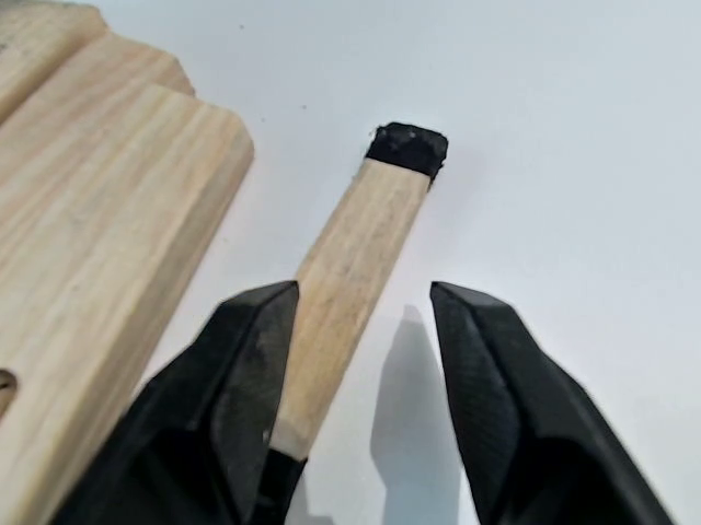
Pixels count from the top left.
**How far from the point at (273, 397) is the point at (319, 477) in millimetres?**
26

**From the viewpoint of this shot, is the point at (12, 81) under 80 mm away?**
nope

**Can the camera see the short bar right now?**
yep

